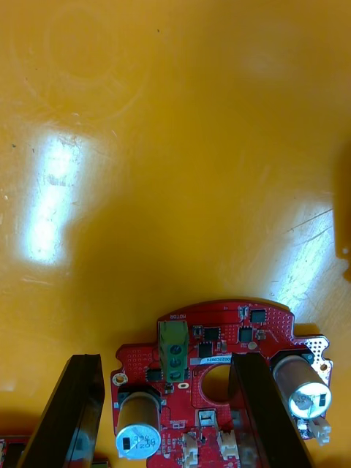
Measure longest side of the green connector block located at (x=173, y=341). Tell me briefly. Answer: Measured end to end, the green connector block located at (x=173, y=341) is approximately 2.1 cm.
